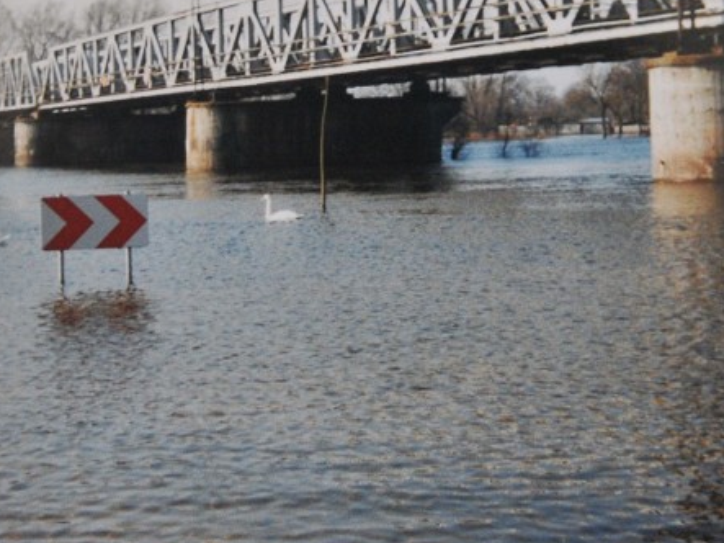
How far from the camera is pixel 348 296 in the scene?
14.7 metres

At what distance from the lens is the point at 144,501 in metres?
6.48

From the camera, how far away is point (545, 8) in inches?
1728

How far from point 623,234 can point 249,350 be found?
1266cm

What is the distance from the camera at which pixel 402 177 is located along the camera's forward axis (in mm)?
55081

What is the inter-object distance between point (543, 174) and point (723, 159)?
819 inches

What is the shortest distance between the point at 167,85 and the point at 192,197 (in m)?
37.5

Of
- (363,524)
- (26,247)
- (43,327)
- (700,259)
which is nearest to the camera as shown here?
(363,524)

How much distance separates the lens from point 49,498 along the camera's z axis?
655 centimetres

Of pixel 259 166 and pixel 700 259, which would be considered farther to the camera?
pixel 259 166

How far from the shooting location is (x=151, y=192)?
4813 centimetres

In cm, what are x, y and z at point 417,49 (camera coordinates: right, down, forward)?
(237, -946, 5491)

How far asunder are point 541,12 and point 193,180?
2034 cm

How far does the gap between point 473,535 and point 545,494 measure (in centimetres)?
78

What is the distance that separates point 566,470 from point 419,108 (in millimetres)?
67672

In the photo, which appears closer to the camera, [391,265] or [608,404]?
[608,404]

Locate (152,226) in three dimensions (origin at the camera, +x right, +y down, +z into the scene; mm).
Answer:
(-4639, -993, 28362)

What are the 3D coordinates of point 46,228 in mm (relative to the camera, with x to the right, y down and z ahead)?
(-3658, -498, 14755)

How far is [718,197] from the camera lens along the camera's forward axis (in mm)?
30180

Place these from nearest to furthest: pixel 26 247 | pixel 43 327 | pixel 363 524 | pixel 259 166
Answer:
pixel 363 524
pixel 43 327
pixel 26 247
pixel 259 166

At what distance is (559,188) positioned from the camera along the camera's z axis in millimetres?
40628

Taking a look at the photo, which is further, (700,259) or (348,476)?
(700,259)

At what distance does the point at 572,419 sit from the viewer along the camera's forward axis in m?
8.23
